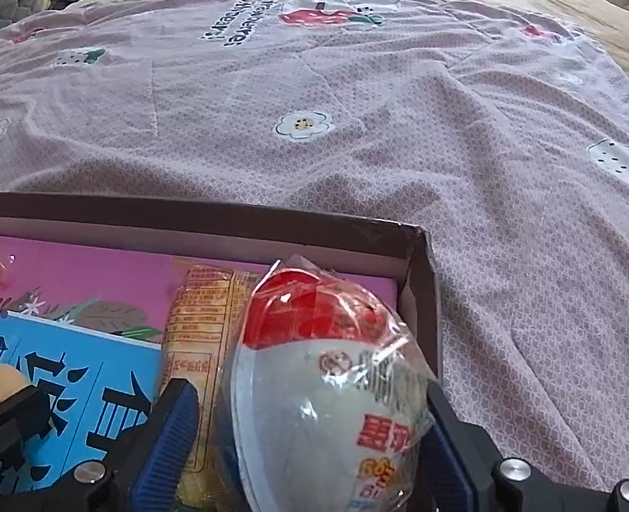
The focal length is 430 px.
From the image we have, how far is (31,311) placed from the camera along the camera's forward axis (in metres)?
0.175

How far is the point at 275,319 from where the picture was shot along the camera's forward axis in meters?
0.101

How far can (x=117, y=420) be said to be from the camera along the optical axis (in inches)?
5.64

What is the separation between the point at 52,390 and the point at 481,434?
0.161 metres

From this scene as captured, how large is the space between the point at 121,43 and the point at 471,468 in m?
0.488

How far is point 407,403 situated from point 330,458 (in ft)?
0.076

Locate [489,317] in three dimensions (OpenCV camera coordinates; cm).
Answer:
(7.4, 2.5, 16.9)

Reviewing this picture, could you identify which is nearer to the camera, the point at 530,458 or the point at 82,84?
the point at 530,458

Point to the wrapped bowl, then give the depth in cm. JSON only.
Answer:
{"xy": [331, 416], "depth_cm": 8.7}

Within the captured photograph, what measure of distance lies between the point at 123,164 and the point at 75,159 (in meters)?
0.041

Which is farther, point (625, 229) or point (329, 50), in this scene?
point (329, 50)

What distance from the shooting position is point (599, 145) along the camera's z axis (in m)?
0.262

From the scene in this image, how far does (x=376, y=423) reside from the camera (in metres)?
0.089

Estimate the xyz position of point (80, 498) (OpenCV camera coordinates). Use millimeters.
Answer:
(-43, 44, 61)

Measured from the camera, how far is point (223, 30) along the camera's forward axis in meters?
0.401

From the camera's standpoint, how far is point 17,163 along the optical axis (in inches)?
9.87

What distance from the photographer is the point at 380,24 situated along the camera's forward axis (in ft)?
1.337

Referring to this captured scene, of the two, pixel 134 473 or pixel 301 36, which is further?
pixel 301 36
